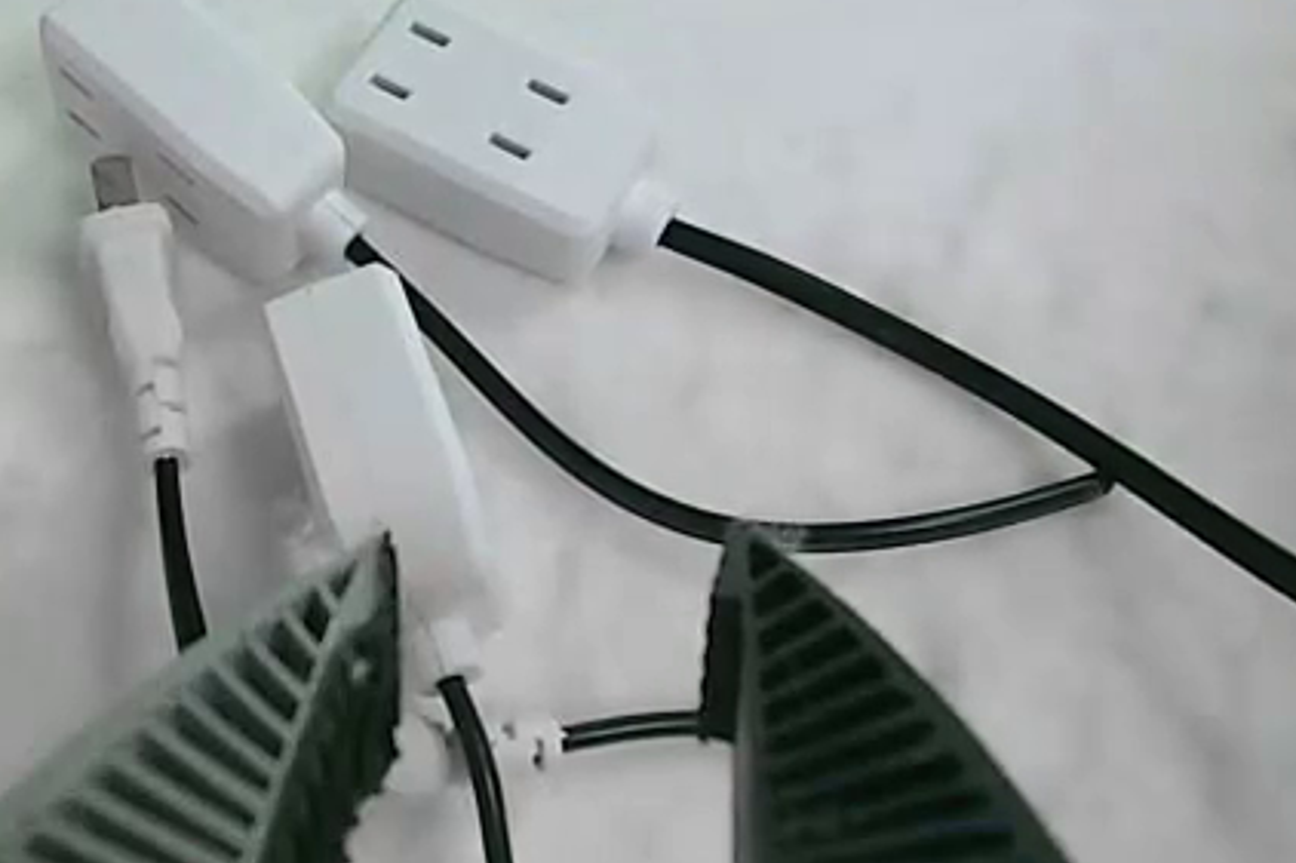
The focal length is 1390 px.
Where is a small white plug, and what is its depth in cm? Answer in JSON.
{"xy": [514, 152], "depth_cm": 19.1}
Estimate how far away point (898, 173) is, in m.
0.21
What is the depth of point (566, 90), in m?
0.20
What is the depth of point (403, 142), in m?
0.19
